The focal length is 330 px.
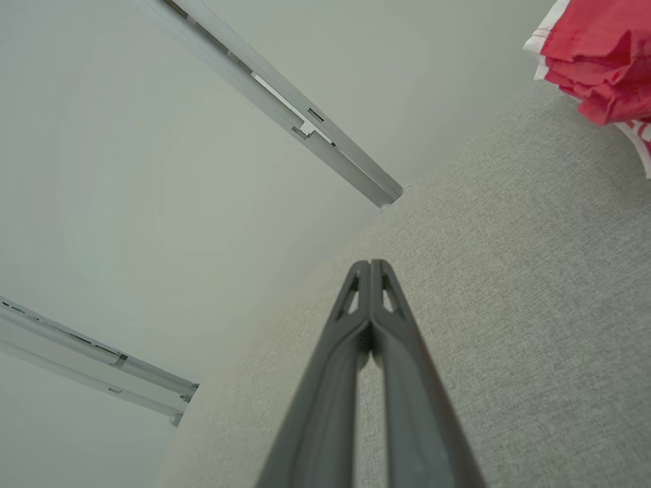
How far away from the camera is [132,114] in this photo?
0.722 meters

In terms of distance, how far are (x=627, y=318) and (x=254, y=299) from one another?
941 millimetres

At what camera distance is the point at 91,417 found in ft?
3.458

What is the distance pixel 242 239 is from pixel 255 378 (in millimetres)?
495

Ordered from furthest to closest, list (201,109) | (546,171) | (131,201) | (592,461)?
(131,201)
(201,109)
(546,171)
(592,461)

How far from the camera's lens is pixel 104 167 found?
0.799 metres

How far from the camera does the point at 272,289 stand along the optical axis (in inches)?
38.28

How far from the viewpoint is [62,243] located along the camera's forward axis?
3.097 ft

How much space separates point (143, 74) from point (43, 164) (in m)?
0.360

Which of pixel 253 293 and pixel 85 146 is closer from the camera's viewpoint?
pixel 85 146

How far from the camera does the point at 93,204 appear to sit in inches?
33.92

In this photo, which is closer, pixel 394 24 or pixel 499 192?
pixel 499 192

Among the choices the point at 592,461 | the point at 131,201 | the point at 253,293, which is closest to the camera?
the point at 592,461

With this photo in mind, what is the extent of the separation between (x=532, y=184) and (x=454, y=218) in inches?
2.81

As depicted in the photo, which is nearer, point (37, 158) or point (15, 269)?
point (37, 158)

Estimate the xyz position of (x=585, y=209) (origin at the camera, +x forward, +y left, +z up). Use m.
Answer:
(0.188, -0.159, 0.021)

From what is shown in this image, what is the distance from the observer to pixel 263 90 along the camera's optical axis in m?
0.666

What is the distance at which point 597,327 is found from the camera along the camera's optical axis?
150mm

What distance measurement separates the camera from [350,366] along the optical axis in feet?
0.229

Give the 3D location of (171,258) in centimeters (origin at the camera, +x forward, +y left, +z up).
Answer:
(94.1, 41.2, -3.9)

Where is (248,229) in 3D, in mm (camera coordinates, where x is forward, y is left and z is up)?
(862, 191, 36)

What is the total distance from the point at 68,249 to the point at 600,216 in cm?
115.4

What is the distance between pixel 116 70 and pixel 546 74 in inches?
29.55
